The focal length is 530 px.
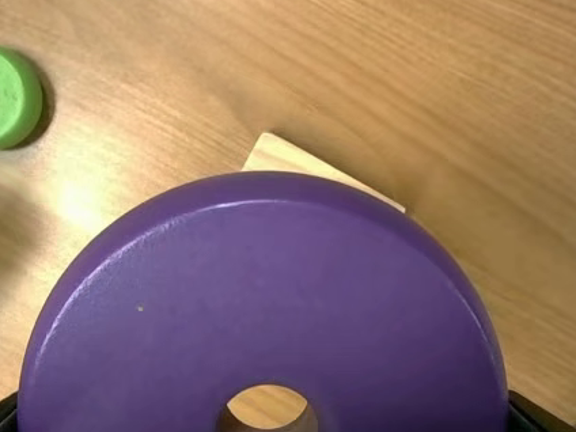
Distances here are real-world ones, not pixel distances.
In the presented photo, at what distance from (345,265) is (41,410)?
4.9cm

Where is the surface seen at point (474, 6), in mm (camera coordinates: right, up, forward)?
(98, 110, 281)

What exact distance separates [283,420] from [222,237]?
0.832ft

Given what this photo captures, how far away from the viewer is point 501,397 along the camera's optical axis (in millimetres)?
80

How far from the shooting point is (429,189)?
0.951 feet

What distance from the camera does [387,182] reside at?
0.289 m

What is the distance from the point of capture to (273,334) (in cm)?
7.5

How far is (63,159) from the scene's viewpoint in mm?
282

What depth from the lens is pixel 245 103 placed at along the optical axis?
0.283 meters

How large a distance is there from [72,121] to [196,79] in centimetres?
7.1

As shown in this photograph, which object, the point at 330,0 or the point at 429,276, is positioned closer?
the point at 429,276

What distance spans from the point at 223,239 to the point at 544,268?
0.271m

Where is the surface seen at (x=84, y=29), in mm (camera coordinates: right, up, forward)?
(-108, 99, 276)

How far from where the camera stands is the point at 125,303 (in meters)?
0.073

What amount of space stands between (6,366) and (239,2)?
0.241 meters

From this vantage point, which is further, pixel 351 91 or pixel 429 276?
pixel 351 91

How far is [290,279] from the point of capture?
0.243ft

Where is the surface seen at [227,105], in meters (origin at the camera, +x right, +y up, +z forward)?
(-0.033, 0.059, 0.283)

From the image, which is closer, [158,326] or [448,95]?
[158,326]

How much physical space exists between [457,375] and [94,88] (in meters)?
0.256

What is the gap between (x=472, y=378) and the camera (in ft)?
0.259
